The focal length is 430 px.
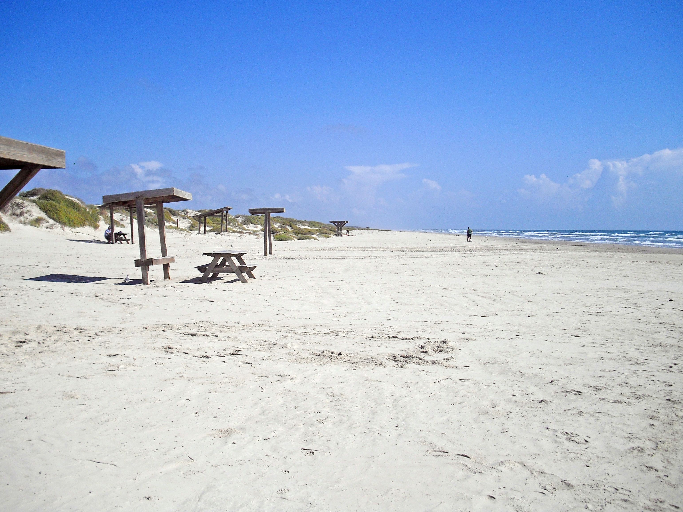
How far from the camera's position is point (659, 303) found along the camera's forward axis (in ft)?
25.6

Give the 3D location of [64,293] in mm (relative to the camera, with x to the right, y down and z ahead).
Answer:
(-4945, 666, 7597)

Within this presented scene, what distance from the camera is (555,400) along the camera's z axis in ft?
12.1

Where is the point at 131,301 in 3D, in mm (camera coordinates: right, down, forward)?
(-3606, 786, 7289)

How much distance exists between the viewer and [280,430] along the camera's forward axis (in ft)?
10.1

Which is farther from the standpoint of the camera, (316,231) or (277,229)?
(316,231)

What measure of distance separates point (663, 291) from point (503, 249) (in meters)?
17.1

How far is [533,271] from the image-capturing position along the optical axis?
13.2m

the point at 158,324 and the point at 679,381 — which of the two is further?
the point at 158,324

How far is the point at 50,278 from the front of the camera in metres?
9.13

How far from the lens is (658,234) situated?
71706mm

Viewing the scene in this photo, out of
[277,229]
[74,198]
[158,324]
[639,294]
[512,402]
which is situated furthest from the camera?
[277,229]

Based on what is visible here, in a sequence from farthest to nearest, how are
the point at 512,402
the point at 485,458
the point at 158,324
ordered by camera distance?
the point at 158,324, the point at 512,402, the point at 485,458

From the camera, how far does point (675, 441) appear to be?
118 inches

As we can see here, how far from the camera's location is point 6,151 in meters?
4.79

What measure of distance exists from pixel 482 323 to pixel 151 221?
30511mm

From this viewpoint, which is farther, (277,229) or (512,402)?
(277,229)

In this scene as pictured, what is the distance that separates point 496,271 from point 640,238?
49.4 m

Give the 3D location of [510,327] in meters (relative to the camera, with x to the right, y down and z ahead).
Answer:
(2.43, 1.03, 6.18)

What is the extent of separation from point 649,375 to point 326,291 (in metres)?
5.88

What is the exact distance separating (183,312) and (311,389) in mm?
3697

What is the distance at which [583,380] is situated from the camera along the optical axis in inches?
162

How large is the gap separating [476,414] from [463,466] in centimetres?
78
